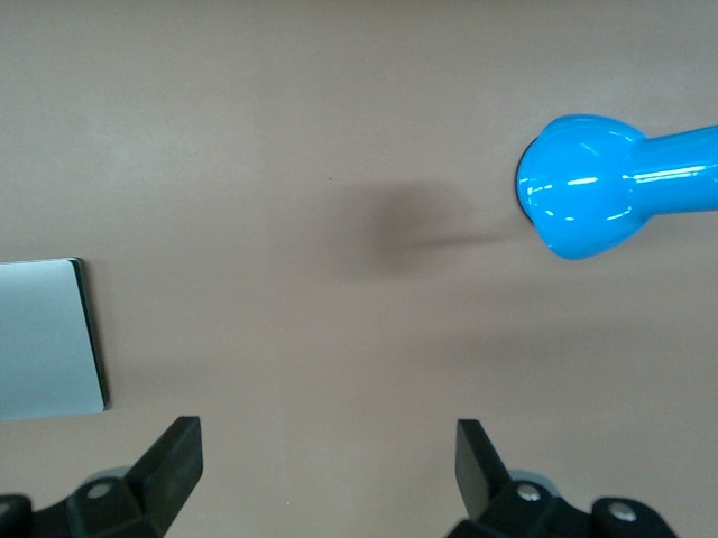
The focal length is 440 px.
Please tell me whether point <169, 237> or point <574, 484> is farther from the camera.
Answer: point <574, 484>
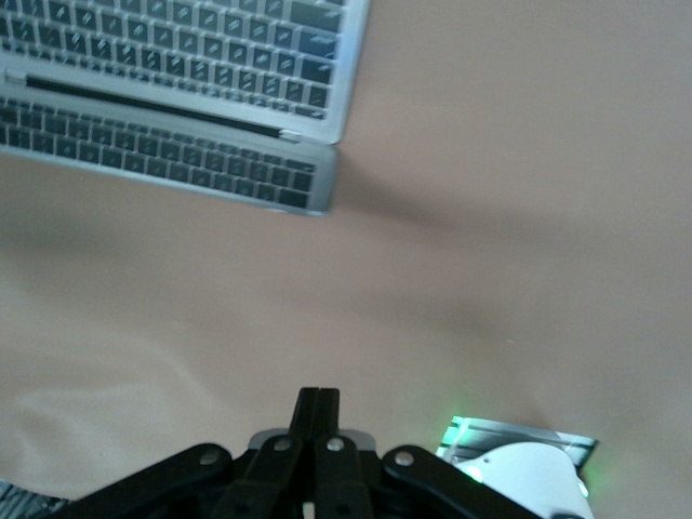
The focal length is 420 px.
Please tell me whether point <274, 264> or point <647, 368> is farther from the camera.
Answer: point <647, 368>
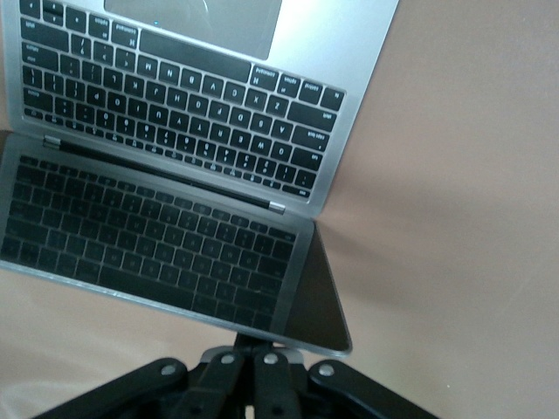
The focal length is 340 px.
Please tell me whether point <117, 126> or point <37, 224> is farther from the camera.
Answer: point <117, 126>
